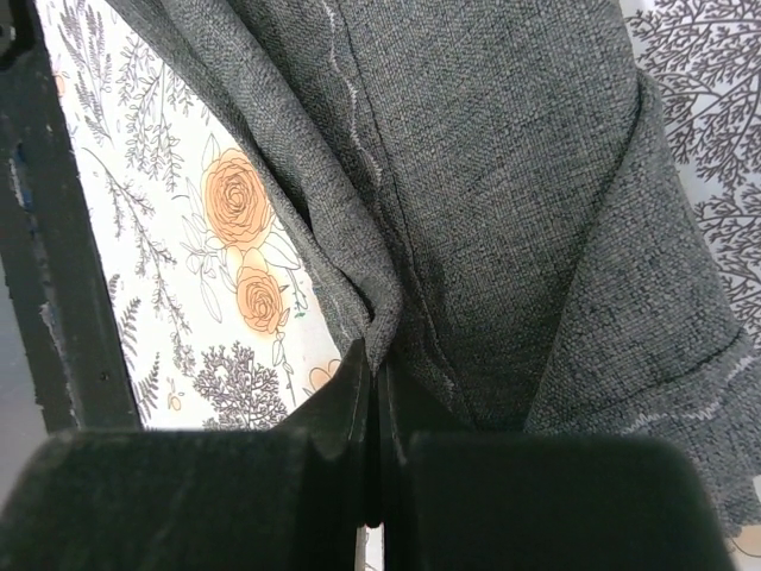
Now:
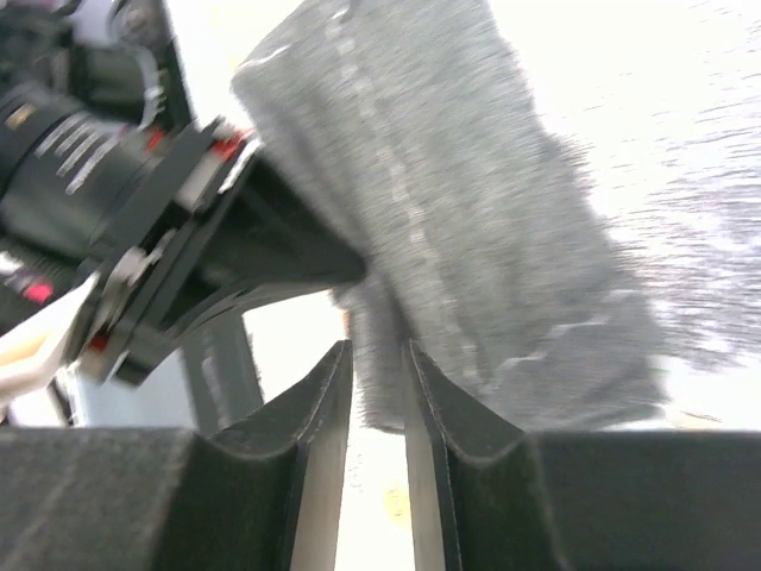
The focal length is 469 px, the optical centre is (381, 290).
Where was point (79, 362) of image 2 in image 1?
out of view
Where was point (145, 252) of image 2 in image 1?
out of view
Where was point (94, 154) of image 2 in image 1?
out of view
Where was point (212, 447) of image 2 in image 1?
on the gripper
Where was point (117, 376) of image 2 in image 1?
moved
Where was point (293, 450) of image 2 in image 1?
on the gripper
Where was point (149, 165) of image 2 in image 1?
out of view
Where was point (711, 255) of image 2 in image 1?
out of view
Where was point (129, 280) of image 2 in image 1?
out of view
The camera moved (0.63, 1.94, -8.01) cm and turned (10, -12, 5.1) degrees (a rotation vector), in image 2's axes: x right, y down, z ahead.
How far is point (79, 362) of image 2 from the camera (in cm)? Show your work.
Same point in image 1: out of view, so can't triangulate
Depth by eye: about 16.7 cm
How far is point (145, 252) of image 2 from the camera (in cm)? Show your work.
Same point in image 1: out of view, so can't triangulate
Depth by eye: about 14.9 cm
